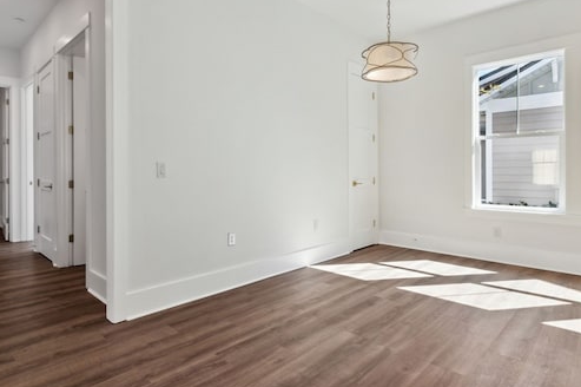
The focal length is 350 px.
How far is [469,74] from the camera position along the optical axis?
4.71 meters

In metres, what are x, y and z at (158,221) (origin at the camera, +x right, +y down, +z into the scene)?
(-1.11, 0.23, 2.85)

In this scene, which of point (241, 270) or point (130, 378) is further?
point (241, 270)

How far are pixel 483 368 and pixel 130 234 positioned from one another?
255 centimetres

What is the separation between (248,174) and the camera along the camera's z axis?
3590mm

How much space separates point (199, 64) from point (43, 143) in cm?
283

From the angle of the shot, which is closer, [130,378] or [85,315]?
[130,378]

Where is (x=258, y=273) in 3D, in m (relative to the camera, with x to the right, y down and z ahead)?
(-0.35, 0.84, 3.71)

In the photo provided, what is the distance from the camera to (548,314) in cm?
296

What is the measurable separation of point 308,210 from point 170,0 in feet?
8.82

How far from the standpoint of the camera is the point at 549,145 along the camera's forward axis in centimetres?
428

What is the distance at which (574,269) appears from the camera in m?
4.10

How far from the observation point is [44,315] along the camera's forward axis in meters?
2.70

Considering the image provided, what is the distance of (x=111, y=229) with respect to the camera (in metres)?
2.60

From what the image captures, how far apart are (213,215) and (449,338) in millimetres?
2141

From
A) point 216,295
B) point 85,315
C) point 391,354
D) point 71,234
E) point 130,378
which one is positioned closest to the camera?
point 130,378

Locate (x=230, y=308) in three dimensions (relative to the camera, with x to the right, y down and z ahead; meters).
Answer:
(-0.51, 0.96, 2.92)

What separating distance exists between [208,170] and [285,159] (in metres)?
1.10

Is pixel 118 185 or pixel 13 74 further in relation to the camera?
pixel 13 74

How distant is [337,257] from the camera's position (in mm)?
4739

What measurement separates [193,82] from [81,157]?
6.45 feet

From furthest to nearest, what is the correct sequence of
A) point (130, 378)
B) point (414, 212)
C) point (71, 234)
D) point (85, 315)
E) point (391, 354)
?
point (414, 212) → point (71, 234) → point (85, 315) → point (391, 354) → point (130, 378)

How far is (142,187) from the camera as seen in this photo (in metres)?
2.74
